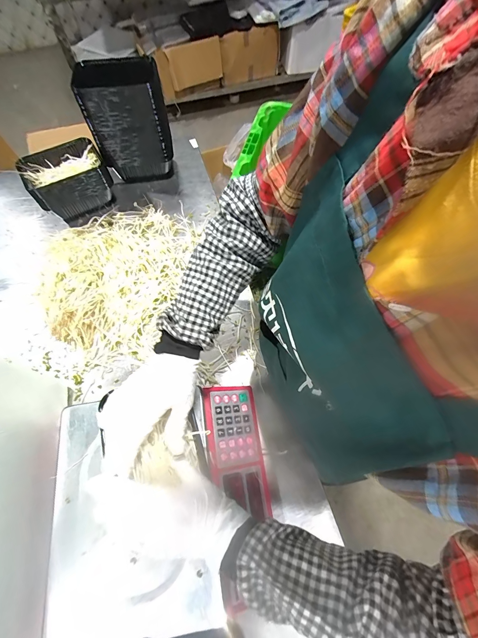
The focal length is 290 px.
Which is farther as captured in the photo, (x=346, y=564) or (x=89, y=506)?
(x=89, y=506)

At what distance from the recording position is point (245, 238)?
350 millimetres

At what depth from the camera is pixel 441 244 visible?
0.502ft

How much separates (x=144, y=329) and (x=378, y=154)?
554mm

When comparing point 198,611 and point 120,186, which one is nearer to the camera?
point 198,611

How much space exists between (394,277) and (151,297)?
56.1cm

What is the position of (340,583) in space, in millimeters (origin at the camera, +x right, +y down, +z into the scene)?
(88, 230, 249)

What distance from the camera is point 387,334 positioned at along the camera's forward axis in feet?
0.637

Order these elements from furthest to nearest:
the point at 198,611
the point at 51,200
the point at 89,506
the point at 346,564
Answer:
the point at 51,200 > the point at 89,506 > the point at 198,611 > the point at 346,564

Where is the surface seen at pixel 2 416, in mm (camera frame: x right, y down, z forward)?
(-335, 138, 404)

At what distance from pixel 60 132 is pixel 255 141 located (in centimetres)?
113.4

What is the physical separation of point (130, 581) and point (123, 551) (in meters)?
0.034

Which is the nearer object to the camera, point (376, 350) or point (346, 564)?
point (376, 350)

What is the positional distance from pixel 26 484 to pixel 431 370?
1.721ft

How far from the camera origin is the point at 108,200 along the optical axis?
2.643 feet

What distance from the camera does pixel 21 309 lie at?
2.101 ft

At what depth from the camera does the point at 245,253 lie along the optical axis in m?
0.368

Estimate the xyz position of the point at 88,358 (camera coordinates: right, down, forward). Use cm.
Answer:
(-31.9, 8.3, 60.6)

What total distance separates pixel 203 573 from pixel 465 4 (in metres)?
0.536

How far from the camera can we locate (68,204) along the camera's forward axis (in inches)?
29.36

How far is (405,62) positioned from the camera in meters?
0.168

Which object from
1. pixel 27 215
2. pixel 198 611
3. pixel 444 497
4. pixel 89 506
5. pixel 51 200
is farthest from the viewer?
pixel 27 215

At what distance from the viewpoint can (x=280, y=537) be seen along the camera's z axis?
0.956ft
